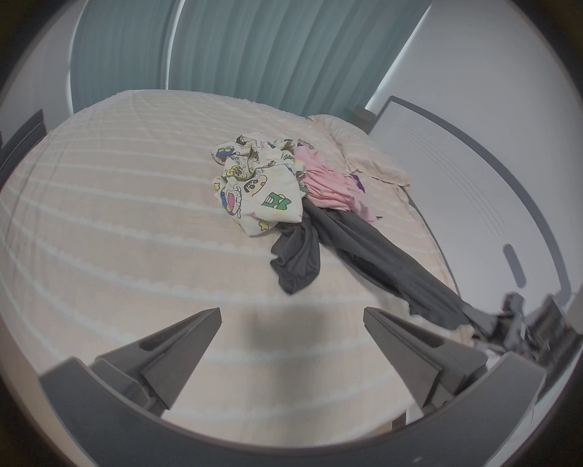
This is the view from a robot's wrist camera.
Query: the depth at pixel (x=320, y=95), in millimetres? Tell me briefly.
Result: The camera sees pixel (x=320, y=95) at a depth of 1110 millimetres.
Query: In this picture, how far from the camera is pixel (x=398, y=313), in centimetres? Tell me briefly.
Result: The distance between the lens and pixel (x=398, y=313) is 28.7 centimetres.
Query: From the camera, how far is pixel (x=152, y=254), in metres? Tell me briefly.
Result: From the viewpoint of this photo, pixel (x=152, y=254) is 0.193 metres away.
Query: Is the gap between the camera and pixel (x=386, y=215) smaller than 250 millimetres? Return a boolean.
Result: false
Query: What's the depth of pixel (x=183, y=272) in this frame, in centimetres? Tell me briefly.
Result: Pixel (x=183, y=272) lies at roughly 19.9 centimetres from the camera.
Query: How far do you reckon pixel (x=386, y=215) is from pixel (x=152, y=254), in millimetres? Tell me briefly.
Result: The distance of pixel (x=386, y=215) from pixel (x=152, y=254) is about 660 millimetres.
